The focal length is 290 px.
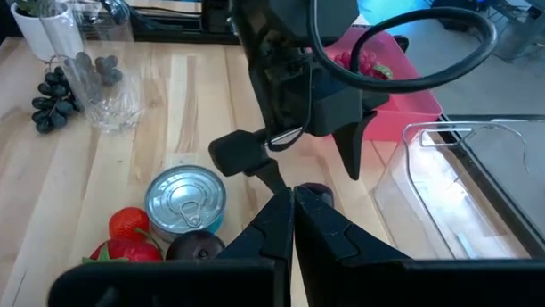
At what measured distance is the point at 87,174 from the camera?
1.141 ft

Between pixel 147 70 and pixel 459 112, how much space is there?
2.197m

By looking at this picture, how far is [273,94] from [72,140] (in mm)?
296

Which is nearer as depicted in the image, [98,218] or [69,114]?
[98,218]

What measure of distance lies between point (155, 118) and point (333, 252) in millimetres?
415

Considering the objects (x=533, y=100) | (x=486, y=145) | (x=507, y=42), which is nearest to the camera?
(x=486, y=145)

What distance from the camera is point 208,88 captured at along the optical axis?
48.7 cm

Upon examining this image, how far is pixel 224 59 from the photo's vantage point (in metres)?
0.553

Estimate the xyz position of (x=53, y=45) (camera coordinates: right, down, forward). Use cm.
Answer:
(-23.4, -11.5, 30.5)

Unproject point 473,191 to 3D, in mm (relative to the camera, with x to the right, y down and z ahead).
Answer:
(297, 56, 426)

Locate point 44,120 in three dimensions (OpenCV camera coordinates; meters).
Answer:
(-0.297, -0.043, 0.371)

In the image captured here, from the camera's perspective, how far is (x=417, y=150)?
1.531ft

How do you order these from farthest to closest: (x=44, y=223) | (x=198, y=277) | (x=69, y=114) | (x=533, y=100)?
(x=533, y=100)
(x=69, y=114)
(x=44, y=223)
(x=198, y=277)

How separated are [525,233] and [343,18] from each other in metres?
0.391

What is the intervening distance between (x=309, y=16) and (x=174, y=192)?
0.749ft

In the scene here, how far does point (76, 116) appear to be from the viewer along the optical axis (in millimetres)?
404

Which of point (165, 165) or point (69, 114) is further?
point (69, 114)

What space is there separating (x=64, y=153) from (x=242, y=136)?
0.849ft

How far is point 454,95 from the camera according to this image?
2.191 metres

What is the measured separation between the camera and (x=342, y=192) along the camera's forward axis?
1.277ft

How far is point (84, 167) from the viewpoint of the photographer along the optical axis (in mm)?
353

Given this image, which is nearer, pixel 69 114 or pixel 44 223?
pixel 44 223

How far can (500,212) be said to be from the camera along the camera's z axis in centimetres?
40.3
